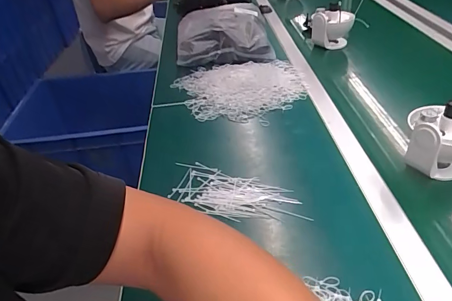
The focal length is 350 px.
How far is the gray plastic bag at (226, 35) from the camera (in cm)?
100.2
